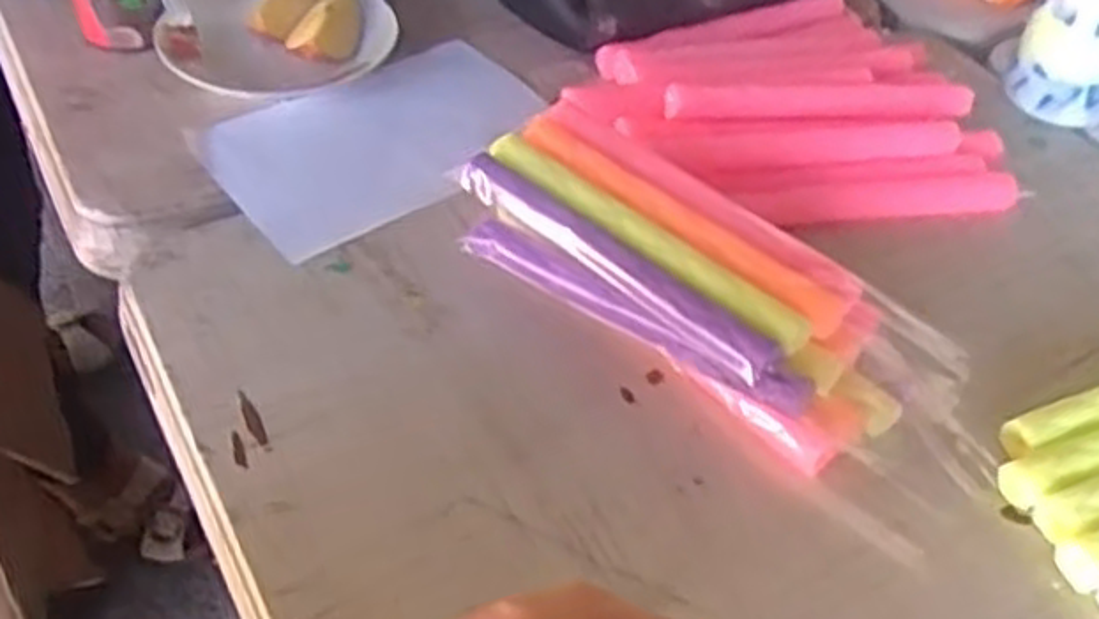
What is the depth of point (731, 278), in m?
0.535
